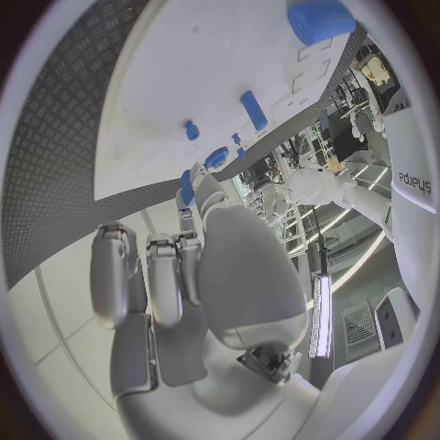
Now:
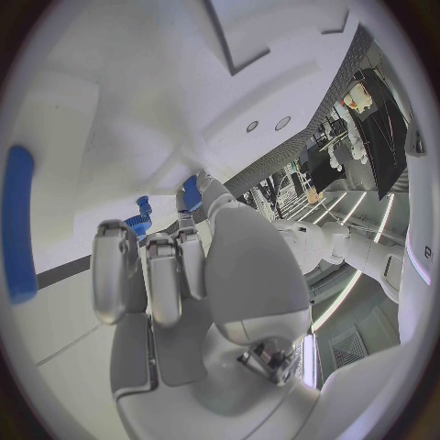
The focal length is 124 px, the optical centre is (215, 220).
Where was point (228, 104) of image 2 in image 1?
[283, 96]
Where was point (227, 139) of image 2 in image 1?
[278, 109]
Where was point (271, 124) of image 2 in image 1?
[297, 102]
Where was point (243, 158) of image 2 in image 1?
[281, 119]
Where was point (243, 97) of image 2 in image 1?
[288, 94]
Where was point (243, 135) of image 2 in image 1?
[284, 107]
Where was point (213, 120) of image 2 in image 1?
[276, 101]
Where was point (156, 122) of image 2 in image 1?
[263, 100]
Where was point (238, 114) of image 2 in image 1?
[285, 99]
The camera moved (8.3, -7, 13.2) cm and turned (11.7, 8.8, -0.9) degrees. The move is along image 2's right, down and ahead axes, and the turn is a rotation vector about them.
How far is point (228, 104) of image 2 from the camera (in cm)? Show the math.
In image 1: (283, 96)
Lens distortion: too large to triangulate
Estimated depth ≈ 6.8 cm
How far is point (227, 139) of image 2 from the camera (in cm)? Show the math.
In image 1: (278, 109)
Lens distortion: too large to triangulate
Estimated depth ≈ 10.7 cm
